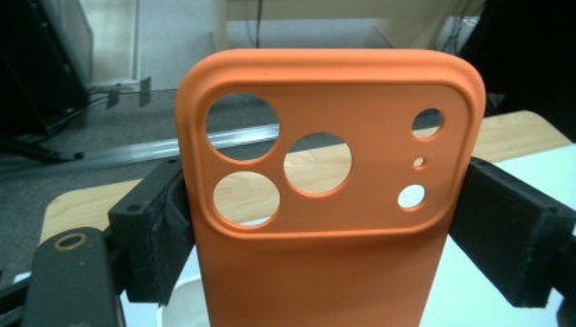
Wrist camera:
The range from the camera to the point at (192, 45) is 1709 mm.
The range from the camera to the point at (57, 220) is 333 mm.
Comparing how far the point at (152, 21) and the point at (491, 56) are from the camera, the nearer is the point at (491, 56).
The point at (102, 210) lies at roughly 346 mm from the camera.
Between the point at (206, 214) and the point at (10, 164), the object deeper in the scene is the point at (10, 164).
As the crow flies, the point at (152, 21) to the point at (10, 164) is 1148 mm.
